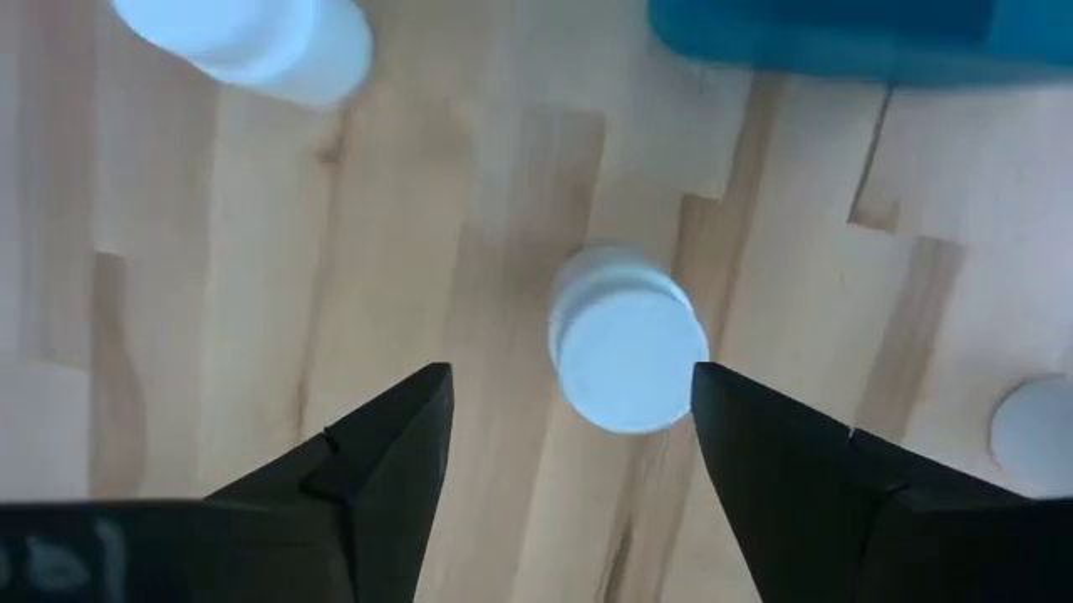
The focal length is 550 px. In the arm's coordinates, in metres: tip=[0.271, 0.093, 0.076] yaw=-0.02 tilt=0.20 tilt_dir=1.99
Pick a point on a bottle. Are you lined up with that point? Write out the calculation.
Bottle: pixel (624, 342)
Going straight down, the gripper lands at: (585, 366)
Gap right in the image ~ 0.009 m
Gap up in the image ~ 0.006 m
Image right, in the arm's axes = (cos(yaw), sin(yaw)) = (cos(-0.02), sin(-0.02)) = (1.000, -0.020)
Image up, in the arm's axes = (-sin(yaw), cos(yaw)) = (0.020, 1.000)
Move = gap right * image right + gap up * image up = 0.009 * (1.000, -0.020) + 0.006 * (0.020, 1.000) = (0.009, 0.006) m
Goal = tip + move = (0.271, 0.093) + (0.009, 0.006) = (0.280, 0.099) m
Length of the move = sqrt(0.009**2 + 0.006**2) = 0.011 m
Lined up (within 0.02 m)? 0.011 < 0.02, so yes
